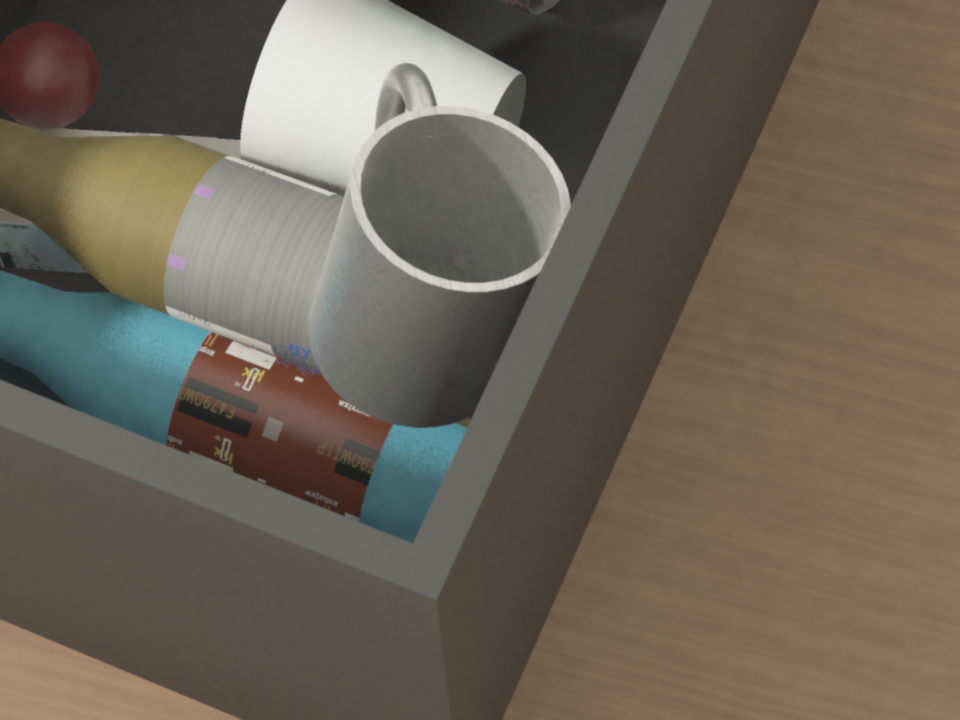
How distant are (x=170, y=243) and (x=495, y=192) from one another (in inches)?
5.00

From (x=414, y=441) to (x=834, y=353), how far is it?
177mm

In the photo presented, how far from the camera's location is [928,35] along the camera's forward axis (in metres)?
1.069

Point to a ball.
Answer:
[47, 75]

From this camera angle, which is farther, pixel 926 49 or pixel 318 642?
pixel 926 49

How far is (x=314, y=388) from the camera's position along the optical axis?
944 mm

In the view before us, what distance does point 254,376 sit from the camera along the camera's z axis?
0.946 metres

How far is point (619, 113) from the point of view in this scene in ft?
2.644

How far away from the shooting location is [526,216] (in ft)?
2.800

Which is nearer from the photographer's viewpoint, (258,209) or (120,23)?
(258,209)

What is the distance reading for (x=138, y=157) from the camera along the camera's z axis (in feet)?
3.057

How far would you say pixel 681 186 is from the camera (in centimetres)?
90.2

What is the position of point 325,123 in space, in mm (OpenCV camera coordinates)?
(-54, -82, 941)

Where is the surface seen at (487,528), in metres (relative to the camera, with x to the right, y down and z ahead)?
(0.002, 0.049, 0.781)

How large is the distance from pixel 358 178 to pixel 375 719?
18.6cm

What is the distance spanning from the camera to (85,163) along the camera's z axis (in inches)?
36.94

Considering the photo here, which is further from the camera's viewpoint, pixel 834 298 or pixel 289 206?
pixel 834 298

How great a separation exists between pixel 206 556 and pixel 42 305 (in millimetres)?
208
